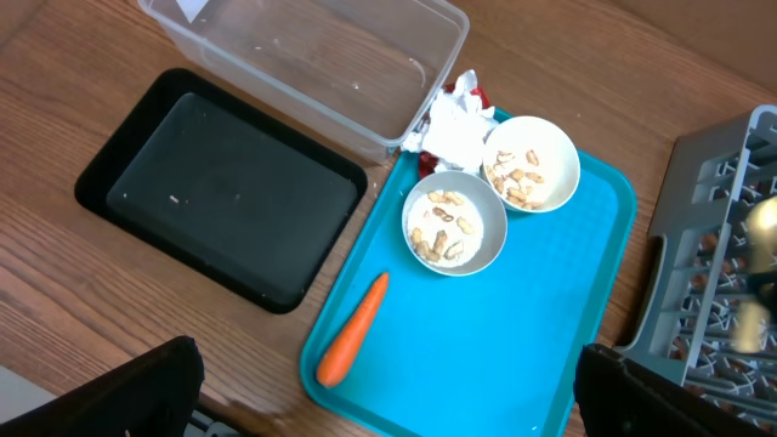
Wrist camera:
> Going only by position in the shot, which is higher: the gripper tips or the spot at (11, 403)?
In the shot, the gripper tips appear higher than the spot at (11, 403).
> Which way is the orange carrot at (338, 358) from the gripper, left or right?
Left, that's it.
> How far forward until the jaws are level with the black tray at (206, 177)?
That'd be 0.368 metres.
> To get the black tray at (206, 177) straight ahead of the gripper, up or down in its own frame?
To aim directly at the black tray at (206, 177), the end effector must shift, in its own frame, down.
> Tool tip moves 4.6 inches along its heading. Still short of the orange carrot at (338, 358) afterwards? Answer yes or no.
Yes
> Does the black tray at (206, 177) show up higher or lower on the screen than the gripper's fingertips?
The black tray at (206, 177) is higher in the photo.
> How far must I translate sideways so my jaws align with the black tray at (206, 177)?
My estimate is 0.216 metres left.
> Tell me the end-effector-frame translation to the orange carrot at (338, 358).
You'd move 0.054 metres left, 0.243 metres down and 0.239 metres forward.
